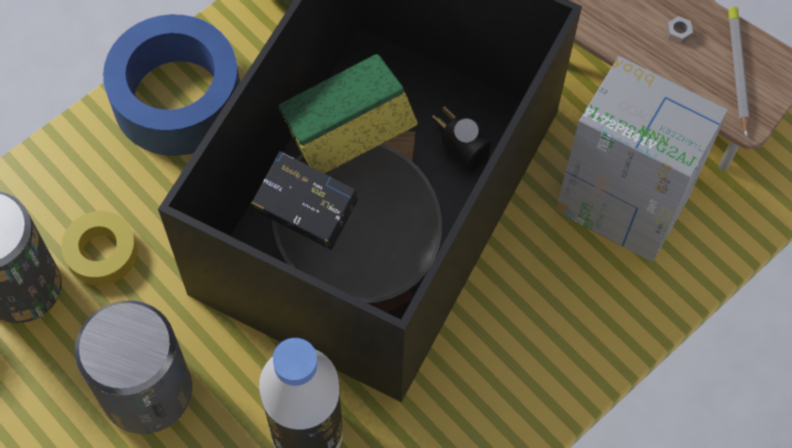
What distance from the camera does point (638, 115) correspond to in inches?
41.83

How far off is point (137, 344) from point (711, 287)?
18.72 inches

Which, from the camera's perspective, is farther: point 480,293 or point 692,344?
point 692,344

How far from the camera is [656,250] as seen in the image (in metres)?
1.168

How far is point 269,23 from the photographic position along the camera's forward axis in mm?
1283

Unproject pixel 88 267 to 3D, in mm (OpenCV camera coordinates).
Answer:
(-253, 36, 1163)

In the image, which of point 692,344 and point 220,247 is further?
point 692,344

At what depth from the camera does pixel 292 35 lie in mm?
1112

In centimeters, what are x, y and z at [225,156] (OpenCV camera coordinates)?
(-13.1, -5.2, 109.0)

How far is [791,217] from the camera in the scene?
1.208 metres

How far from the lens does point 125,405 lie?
41.36 inches

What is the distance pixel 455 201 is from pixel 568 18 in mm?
201

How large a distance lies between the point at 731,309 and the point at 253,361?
3.956 ft

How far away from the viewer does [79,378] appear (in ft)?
3.750

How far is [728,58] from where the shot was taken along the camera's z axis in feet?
3.916

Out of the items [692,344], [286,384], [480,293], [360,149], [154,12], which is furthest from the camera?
[154,12]

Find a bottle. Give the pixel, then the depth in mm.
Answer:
(302,398), 983 mm

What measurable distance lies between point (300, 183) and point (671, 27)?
36.0 centimetres
